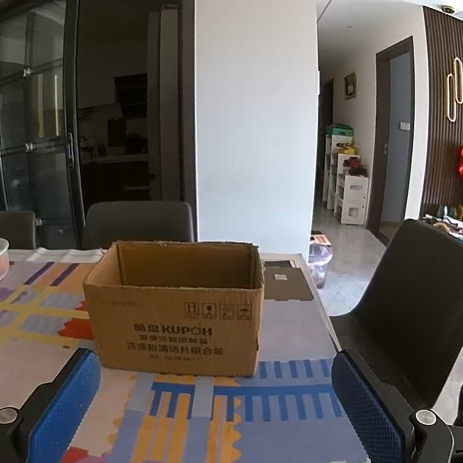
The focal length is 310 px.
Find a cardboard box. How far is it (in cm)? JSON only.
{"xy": [170, 309], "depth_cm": 38.0}
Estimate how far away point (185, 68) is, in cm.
130.5
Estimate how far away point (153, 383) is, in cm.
41.8
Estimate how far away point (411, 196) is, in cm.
230.9
